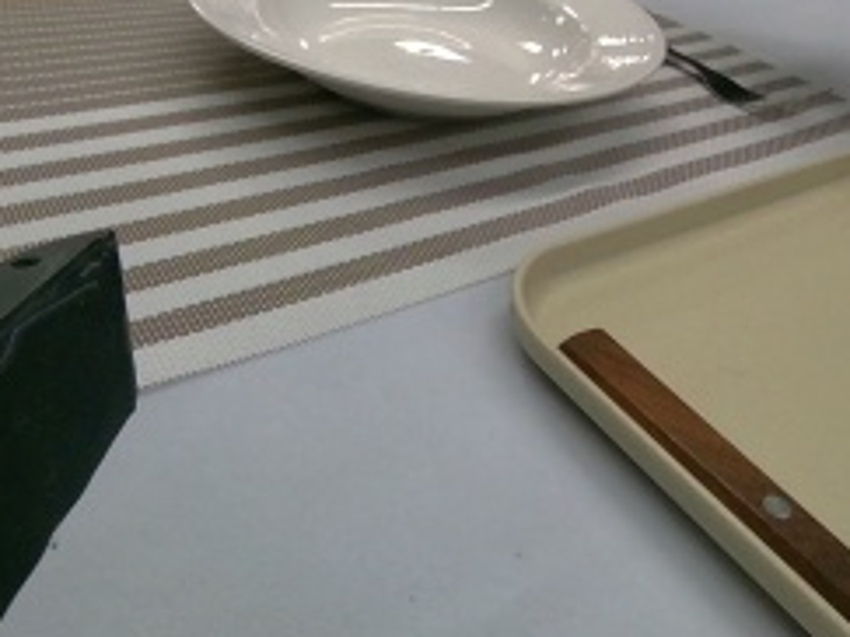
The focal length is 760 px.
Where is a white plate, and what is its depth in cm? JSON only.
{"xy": [435, 26], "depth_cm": 39.7}
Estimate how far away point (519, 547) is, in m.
0.161
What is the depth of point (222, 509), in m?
0.160
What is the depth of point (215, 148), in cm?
27.9
